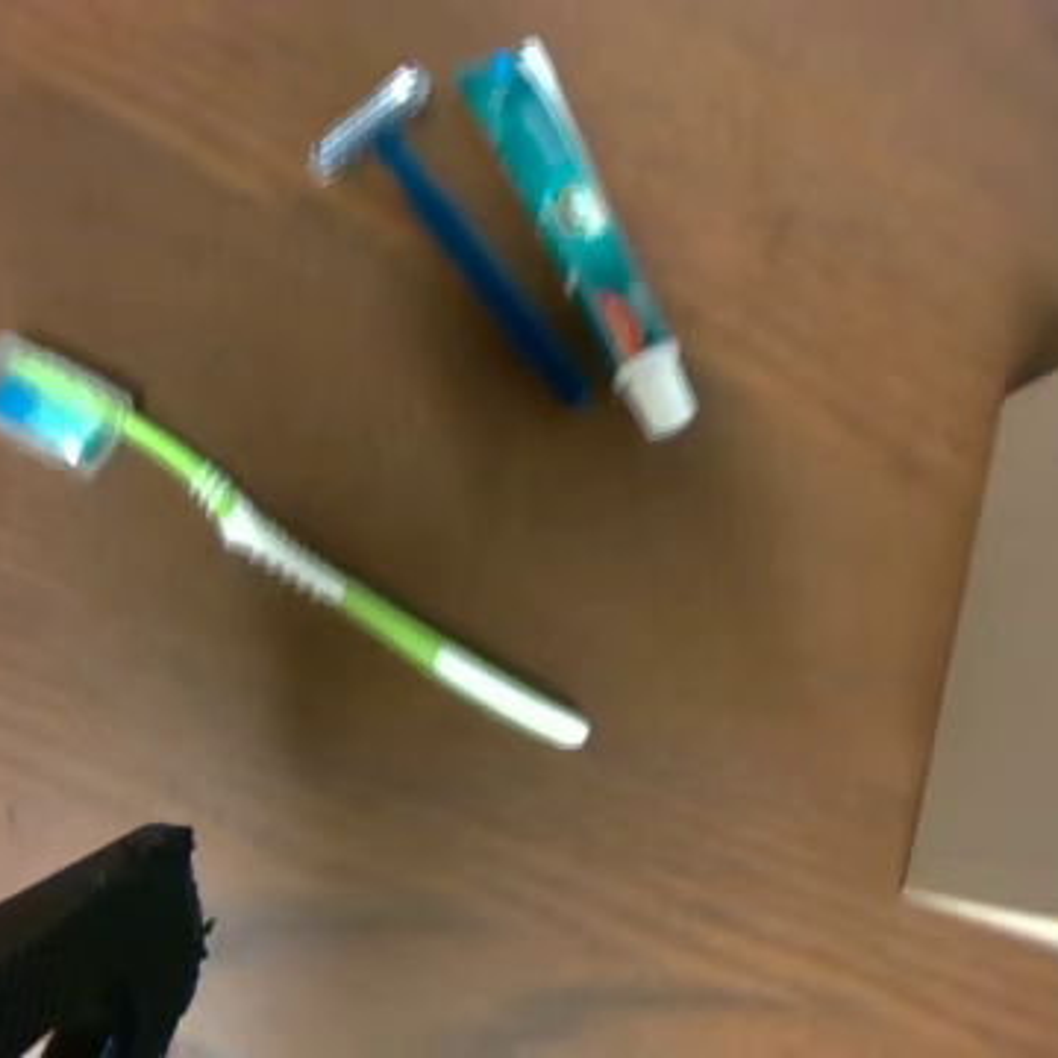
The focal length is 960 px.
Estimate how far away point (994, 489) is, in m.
0.351
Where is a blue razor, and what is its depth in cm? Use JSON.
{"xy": [365, 133], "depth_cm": 29.8}
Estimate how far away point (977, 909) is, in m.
0.276
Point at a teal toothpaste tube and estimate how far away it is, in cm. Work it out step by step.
Position in the image: (506, 86)
Edge pixels: (495, 54), (682, 427)
Size in pixels = sqrt((682 - 495)**2 + (427 - 54)**2) = 417 px
Real size ~ 14.3 cm
Depth = focal length * real size / size in pixels = 960 * 14.3 / 417 = 32.9 cm
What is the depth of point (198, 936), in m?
0.094
